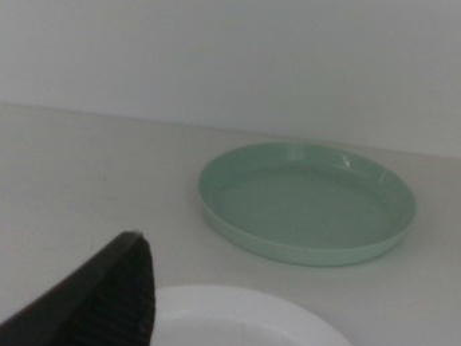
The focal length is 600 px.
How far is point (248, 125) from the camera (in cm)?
65.9
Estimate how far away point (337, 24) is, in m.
0.612
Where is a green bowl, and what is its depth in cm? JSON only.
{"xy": [306, 203], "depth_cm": 54.4}
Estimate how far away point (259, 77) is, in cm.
63.8
